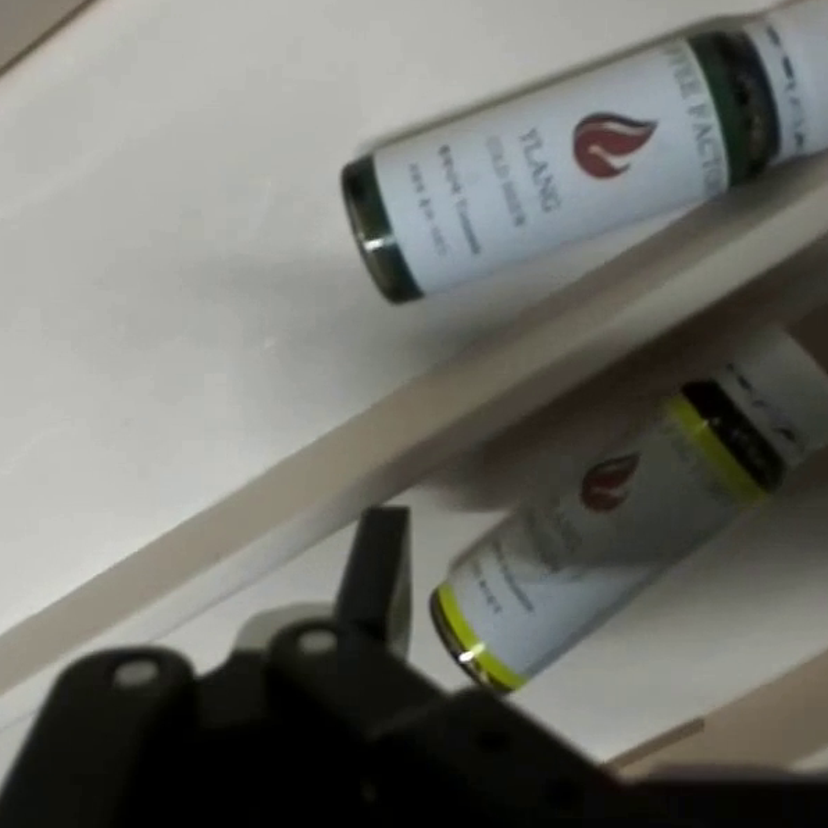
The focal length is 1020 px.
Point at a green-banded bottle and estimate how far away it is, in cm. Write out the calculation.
Location: (563, 159)
Edge pixels: (581, 73), (637, 222)
Apparent span = √((637 − 581)² + (222 − 73)²) = 159 px
Real span ≈ 2.3 cm
Distance from the camera = focal length × real span / apparent span = 1020 × 2.3 / 159 = 14.8 cm
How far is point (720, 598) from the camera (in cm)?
19.4
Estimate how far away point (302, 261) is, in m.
0.173
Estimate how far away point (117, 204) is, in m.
0.170
